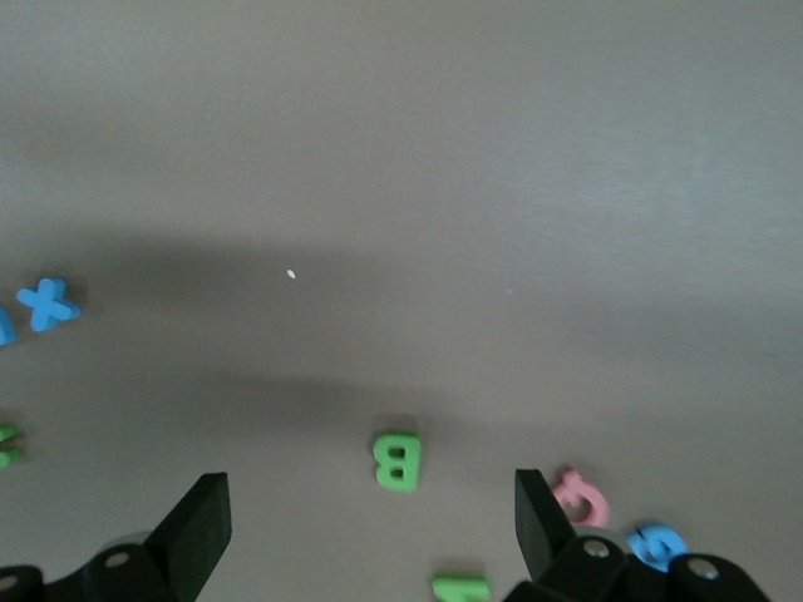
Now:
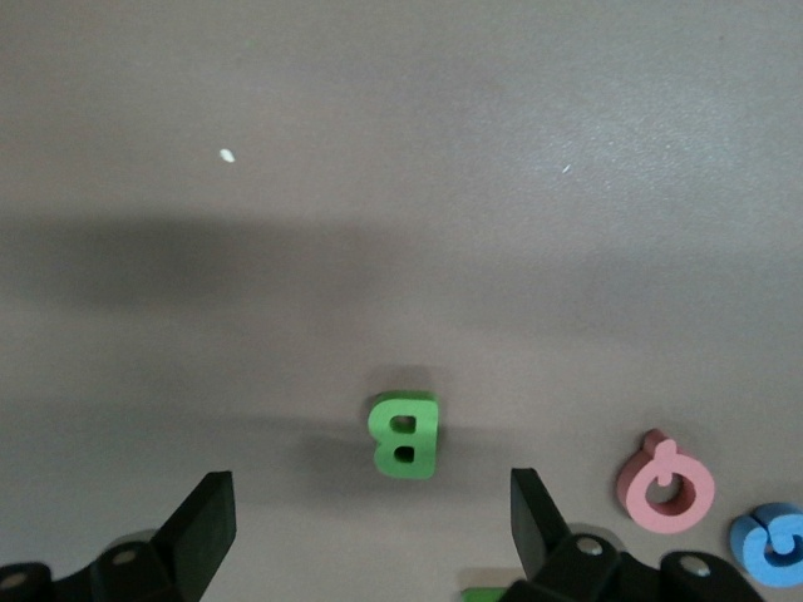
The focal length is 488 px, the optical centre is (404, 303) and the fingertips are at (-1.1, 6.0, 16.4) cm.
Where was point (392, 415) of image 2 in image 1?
[389, 447]
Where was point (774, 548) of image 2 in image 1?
[649, 551]
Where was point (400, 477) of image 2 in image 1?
[393, 490]
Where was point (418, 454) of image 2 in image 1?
[406, 474]
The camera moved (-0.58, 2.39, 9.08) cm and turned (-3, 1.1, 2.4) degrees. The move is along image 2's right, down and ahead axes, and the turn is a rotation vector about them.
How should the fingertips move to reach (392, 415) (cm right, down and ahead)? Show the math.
In image 1: (389, 447)
Lens distortion: small
With the camera's turn undone = (389, 447) rotated by (3, -1.1, -2.4) degrees = (385, 420)
Shift in x = 385 − 392 = -7 px, too small to triangulate
Depth by eye ≈ 17.4 cm
Right of the camera = (x − centre x) × depth / focal length = (392 − 404) × 17.4 / 488 = -0.4 cm
Down from the camera = (y − centre y) × depth / focal length = (415 − 303) × 17.4 / 488 = 4.0 cm
Offset = (right, down, depth) − fingertips = (-0.4, 4.0, 17.4) − (-1.1, 6.0, 16.4) = (0.7, -2.0, 1.0) cm
Would closing now pinch that exact spot? maybe
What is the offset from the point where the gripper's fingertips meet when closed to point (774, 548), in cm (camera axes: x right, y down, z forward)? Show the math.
In image 1: (649, 551)
Lens distortion: small
With the camera's turn undone = (649, 551) rotated by (3, -1.1, -2.4) degrees = (641, 508)
Shift in x = 641 − 774 = -133 px
Pixels from centre = 641 − 404 = 237 px
Depth = (focal length × move right − pixels from centre × move ahead) / shift = (488 × (-0.58) − 237 × 9.08) / (-133) = (-283.04 − 2151.96) / (-133) = -2435 / (-133) = 18.3 cm
Right of the camera ≈ 14.1 cm
Down from the camera ≈ 9.3 cm
Offset = (right, down, depth) − fingertips = (14.1, 9.3, 18.3) − (-1.1, 6.0, 16.4) = (15.2, 3.3, 1.9) cm
Would closing now pinch that exact spot? no
